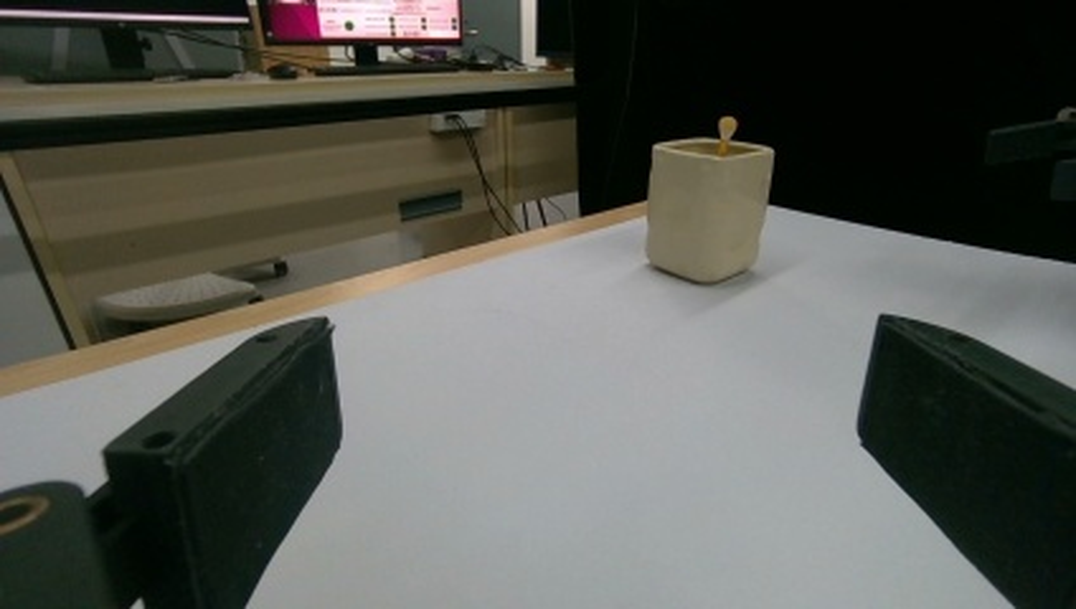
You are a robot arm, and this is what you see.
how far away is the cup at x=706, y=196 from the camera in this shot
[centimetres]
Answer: 43.0
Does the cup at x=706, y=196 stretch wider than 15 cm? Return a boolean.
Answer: false
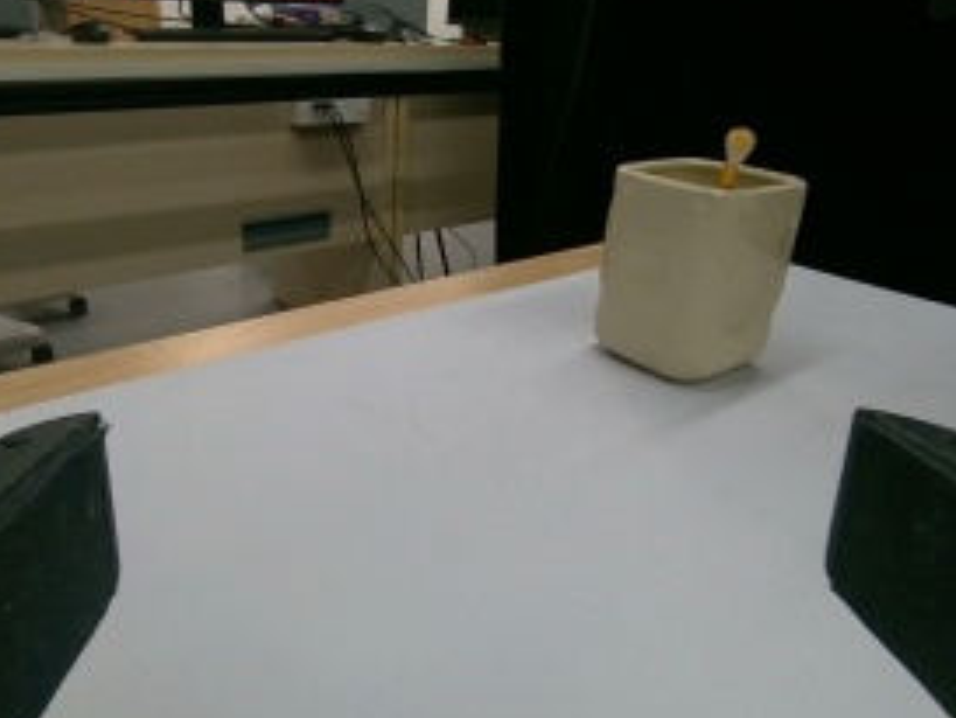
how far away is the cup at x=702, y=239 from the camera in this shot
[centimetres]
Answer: 38.2
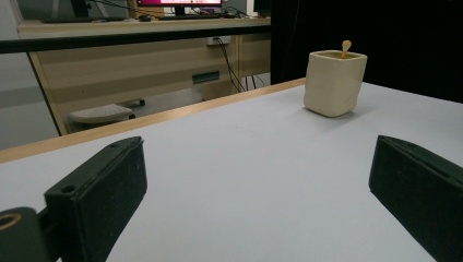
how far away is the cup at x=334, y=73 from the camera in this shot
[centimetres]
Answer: 39.9
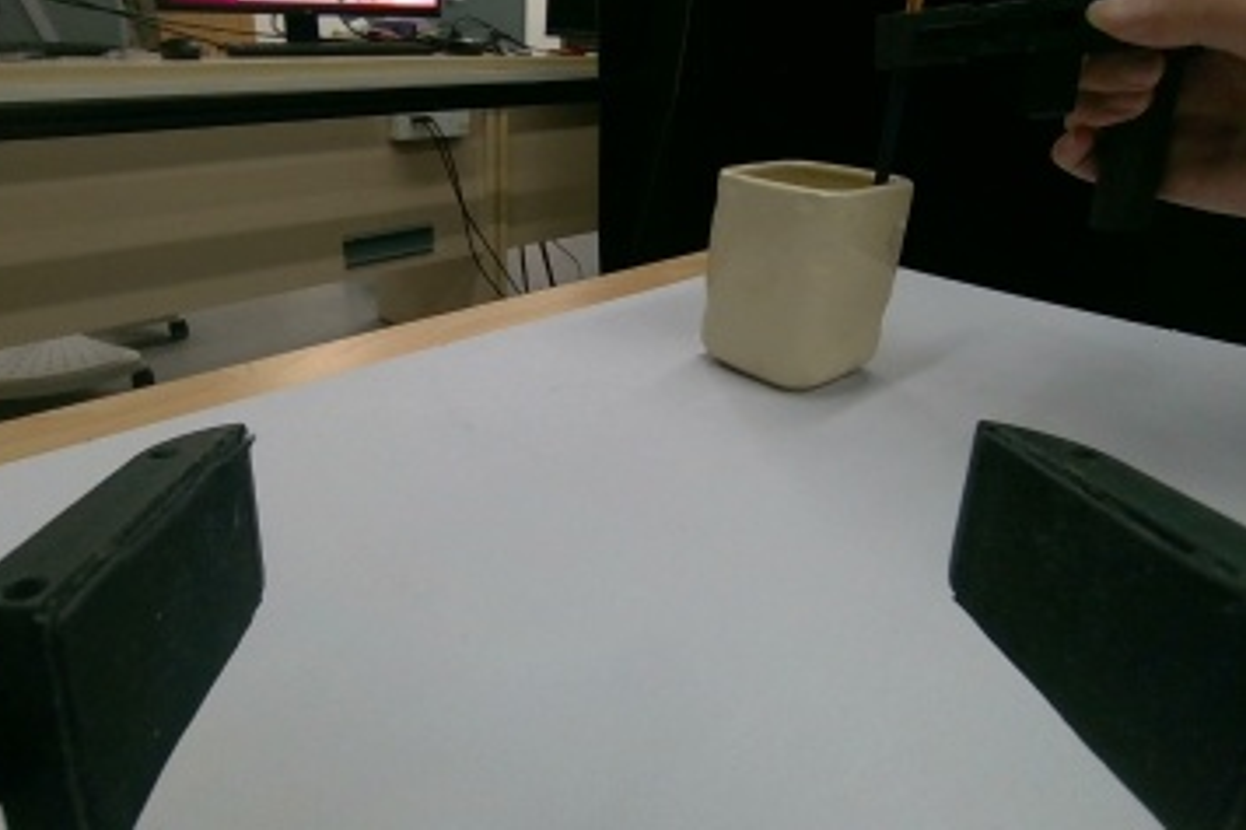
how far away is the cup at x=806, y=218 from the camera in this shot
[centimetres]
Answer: 36.7
